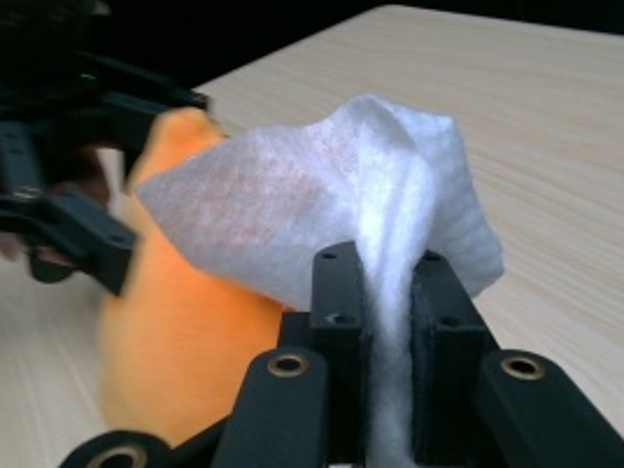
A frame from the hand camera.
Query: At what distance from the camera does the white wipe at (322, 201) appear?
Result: around 109 millimetres
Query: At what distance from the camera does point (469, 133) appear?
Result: around 378 millimetres
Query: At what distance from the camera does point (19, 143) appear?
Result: around 181 millimetres
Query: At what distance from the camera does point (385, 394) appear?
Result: around 83 millimetres
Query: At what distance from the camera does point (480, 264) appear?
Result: around 123 millimetres
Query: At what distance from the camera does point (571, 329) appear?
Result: around 227 millimetres
